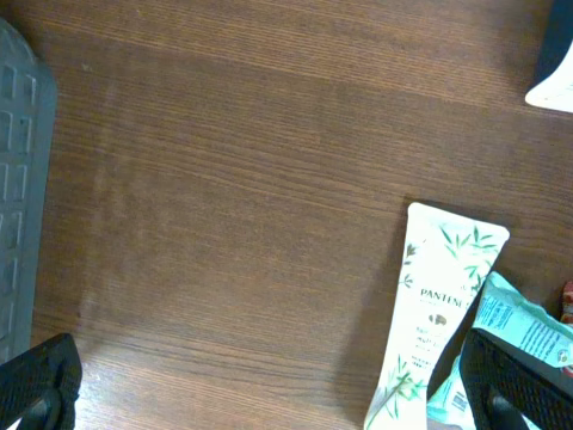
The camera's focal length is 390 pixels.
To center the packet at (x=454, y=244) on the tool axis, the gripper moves 13.9 centimetres right and 7.8 centimetres down.
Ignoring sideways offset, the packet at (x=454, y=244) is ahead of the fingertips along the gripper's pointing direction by 18.7 centimetres.
